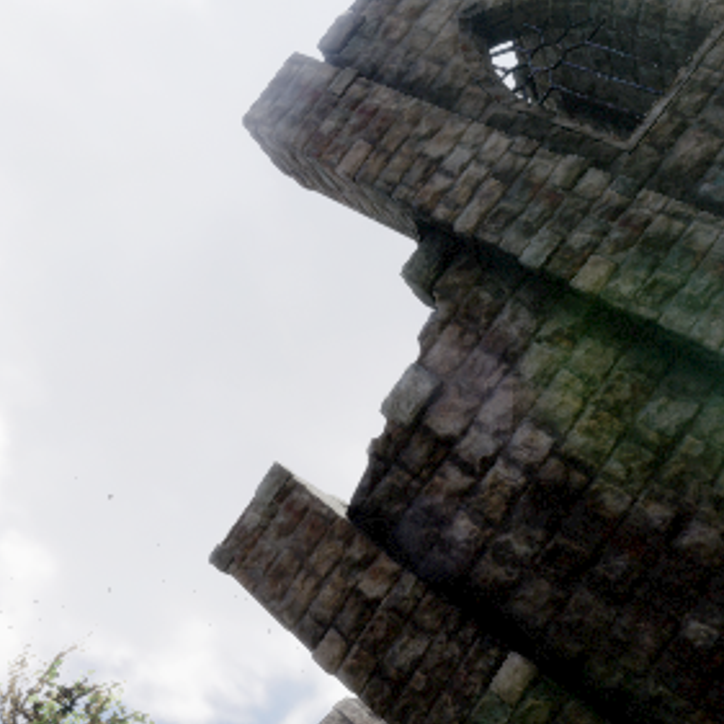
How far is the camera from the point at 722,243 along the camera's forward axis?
832 centimetres

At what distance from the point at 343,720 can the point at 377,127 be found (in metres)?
51.1

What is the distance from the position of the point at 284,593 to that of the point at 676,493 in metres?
4.15

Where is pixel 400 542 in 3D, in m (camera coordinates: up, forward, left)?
(-1.95, 8.78, -0.43)

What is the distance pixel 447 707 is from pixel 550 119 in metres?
6.82

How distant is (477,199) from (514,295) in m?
1.21

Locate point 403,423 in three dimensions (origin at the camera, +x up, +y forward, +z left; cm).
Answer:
(-71, 927, -48)

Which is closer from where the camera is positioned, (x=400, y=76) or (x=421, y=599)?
(x=421, y=599)

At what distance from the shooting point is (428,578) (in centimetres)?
850

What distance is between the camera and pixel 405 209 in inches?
409

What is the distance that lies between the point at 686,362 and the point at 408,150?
4293 millimetres

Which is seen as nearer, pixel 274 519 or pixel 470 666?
pixel 470 666

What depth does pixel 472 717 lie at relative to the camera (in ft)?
24.8

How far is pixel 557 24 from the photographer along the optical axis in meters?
11.5

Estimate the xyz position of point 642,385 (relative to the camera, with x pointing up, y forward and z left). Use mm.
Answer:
(-248, 8416, -2869)

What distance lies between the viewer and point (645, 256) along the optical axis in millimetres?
8572

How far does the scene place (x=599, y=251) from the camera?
880 cm

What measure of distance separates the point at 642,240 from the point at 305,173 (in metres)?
5.28

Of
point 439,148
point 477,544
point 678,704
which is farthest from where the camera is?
point 439,148

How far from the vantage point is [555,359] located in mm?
8882

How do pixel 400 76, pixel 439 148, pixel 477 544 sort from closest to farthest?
pixel 477 544, pixel 439 148, pixel 400 76

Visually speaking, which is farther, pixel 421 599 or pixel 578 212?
pixel 578 212

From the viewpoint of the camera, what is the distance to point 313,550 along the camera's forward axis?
886 cm
